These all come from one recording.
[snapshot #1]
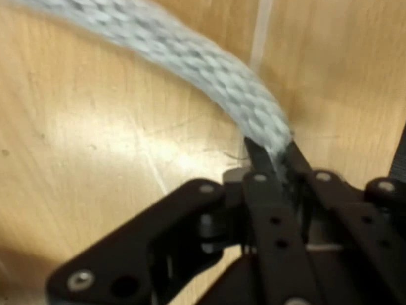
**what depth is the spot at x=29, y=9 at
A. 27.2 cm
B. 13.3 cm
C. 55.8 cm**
B

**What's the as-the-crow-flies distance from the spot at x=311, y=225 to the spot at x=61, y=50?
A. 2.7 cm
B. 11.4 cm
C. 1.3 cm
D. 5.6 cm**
B

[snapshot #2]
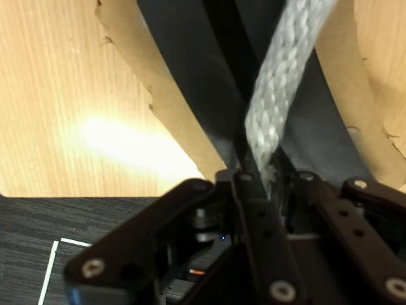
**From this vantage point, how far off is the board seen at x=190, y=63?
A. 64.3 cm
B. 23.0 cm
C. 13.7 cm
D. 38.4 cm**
C

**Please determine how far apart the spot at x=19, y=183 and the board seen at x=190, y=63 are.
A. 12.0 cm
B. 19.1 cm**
B

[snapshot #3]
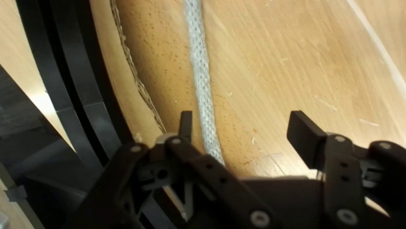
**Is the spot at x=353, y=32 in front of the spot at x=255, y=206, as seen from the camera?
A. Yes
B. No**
B

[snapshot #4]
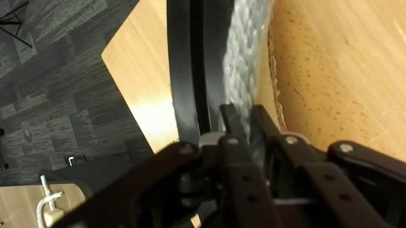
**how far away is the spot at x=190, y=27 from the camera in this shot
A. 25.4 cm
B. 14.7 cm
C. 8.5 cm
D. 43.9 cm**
A

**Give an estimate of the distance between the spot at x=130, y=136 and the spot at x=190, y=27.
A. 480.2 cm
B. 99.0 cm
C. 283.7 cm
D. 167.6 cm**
D

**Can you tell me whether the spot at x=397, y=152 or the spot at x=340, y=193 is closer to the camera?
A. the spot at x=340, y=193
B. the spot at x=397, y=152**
A

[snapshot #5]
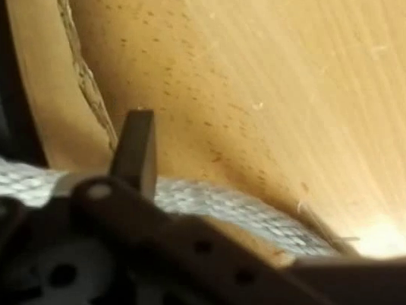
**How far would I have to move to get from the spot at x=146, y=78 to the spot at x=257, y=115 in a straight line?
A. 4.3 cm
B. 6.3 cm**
B

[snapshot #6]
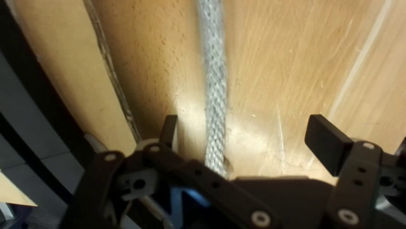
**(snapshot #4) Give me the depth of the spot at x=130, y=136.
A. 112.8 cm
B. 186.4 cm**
B

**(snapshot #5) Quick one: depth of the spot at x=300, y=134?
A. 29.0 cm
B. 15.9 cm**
A

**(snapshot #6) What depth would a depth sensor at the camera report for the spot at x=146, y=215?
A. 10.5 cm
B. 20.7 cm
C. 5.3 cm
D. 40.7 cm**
B

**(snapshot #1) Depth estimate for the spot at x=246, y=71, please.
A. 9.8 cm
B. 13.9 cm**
B

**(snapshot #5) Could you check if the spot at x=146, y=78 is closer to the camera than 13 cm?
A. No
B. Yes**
A

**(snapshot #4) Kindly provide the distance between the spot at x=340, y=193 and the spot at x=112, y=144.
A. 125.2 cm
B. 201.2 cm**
B

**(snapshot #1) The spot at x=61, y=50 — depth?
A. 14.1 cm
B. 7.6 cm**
A

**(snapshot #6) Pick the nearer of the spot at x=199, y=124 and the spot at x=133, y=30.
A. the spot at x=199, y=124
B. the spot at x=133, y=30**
B

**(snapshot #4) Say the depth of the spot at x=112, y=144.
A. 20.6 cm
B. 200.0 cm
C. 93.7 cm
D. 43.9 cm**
B

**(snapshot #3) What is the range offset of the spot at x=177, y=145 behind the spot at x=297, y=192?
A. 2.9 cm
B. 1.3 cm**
A

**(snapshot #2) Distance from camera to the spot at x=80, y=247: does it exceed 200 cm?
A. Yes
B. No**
B

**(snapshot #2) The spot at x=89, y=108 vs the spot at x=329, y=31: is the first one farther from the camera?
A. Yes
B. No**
A

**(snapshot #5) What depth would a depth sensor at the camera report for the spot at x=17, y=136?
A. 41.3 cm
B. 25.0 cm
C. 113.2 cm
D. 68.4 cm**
B

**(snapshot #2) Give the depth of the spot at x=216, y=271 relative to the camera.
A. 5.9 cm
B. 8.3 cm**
B

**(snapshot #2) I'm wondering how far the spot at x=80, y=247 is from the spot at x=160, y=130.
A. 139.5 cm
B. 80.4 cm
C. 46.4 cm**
A

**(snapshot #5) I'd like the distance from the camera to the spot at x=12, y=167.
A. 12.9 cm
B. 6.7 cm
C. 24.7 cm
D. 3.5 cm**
C

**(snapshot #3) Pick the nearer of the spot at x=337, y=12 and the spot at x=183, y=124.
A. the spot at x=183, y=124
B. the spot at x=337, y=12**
A

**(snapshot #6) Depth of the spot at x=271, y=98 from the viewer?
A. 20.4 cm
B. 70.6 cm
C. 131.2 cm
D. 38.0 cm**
A

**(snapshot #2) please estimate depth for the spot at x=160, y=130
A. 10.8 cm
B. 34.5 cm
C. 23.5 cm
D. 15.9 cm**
C

